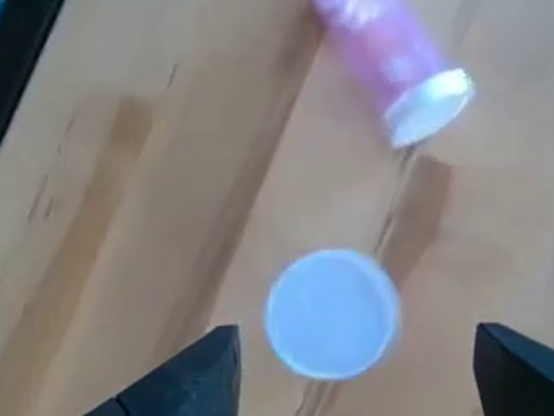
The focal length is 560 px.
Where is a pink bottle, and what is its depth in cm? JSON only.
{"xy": [419, 91], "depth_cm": 15.7}
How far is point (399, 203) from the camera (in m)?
0.178
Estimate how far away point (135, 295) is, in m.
0.184
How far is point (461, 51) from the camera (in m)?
0.182
